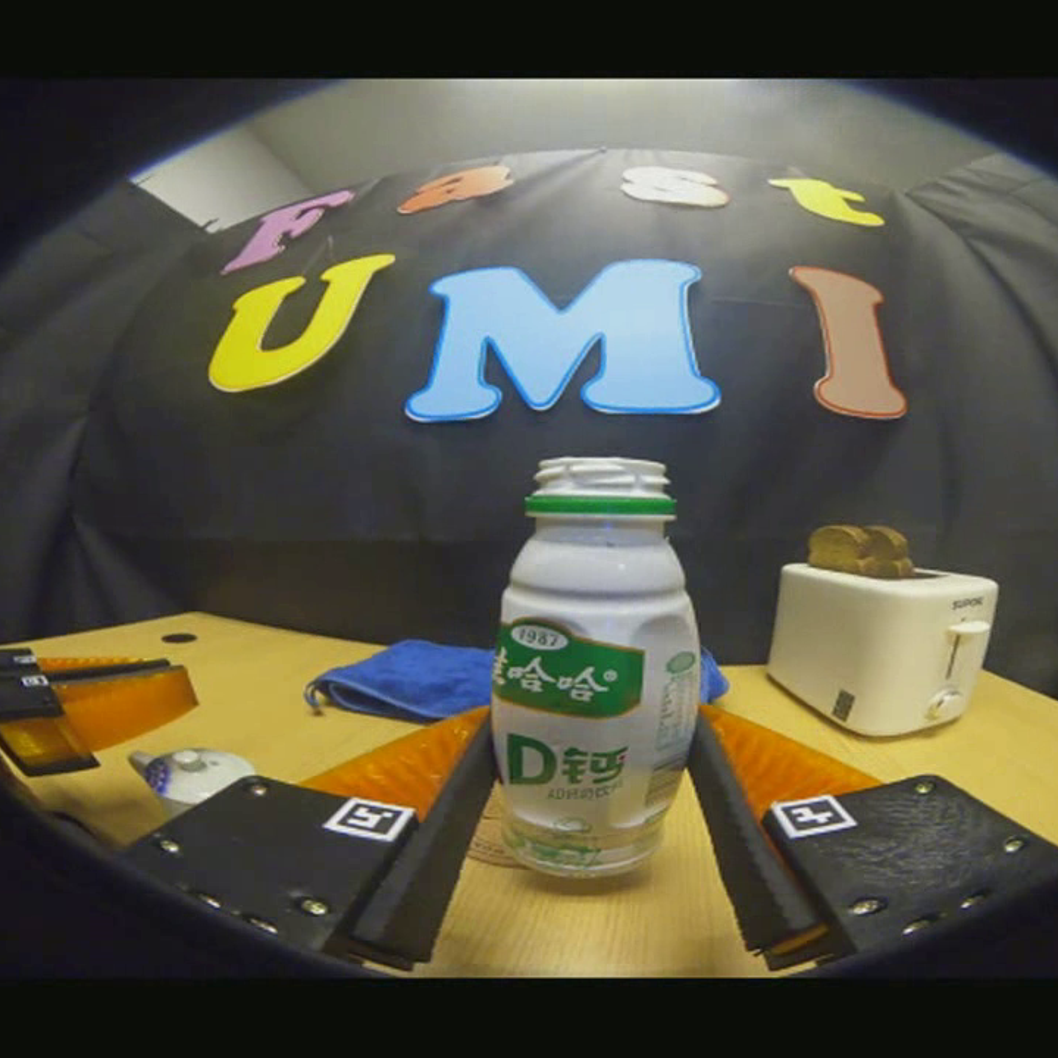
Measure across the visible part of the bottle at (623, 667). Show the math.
Physical size ≈ 5.5 cm
Edges: (494, 667), (700, 667)
Size in the image = 700 - 494 = 206 px
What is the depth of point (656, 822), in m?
0.120
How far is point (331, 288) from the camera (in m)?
0.495
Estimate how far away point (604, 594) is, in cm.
10.1
